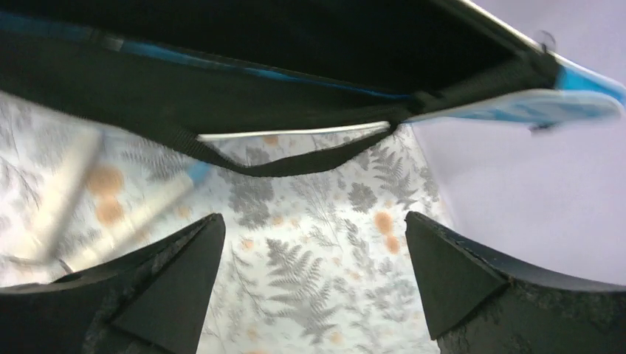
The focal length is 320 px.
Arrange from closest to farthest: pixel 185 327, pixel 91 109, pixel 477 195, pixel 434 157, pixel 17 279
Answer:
pixel 185 327 < pixel 91 109 < pixel 17 279 < pixel 477 195 < pixel 434 157

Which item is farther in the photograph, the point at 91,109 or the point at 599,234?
the point at 599,234

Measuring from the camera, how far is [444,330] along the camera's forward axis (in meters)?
0.10

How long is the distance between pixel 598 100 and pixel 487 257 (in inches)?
8.46

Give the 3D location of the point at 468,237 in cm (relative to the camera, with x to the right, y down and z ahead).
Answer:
(31.4, 11.7, 65.6)

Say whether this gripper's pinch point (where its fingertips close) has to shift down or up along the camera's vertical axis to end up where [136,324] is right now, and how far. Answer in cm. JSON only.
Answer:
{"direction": "down", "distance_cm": 1.7}

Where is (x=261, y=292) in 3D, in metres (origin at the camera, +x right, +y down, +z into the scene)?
(-0.072, 0.148, 0.421)

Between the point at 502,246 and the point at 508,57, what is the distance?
1.653 ft

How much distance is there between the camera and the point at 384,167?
62.8 centimetres

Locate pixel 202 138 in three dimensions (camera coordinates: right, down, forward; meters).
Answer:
(-0.078, -0.029, 0.220)

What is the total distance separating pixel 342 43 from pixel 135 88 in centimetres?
13.6

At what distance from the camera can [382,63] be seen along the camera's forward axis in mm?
213

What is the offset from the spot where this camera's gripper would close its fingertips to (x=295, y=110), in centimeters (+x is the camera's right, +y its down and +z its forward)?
(-1.3, -6.6, 6.8)

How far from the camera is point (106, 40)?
19.3 cm

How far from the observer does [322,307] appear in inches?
17.85

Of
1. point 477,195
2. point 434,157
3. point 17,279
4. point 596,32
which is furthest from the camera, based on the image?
point 434,157

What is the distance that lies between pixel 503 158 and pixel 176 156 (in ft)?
1.83

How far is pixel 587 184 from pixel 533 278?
21.86 inches

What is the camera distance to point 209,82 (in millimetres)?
208

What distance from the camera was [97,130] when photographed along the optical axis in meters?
0.40

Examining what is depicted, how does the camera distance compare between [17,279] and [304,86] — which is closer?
[304,86]

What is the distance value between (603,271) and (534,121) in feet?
1.30

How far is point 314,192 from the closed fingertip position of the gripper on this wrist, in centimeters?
37.5

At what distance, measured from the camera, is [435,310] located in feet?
0.37

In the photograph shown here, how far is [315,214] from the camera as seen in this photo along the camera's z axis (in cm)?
50.9

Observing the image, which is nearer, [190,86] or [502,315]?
[502,315]

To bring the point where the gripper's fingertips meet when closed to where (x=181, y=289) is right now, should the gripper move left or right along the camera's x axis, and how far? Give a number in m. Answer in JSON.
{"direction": "left", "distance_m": 0.043}
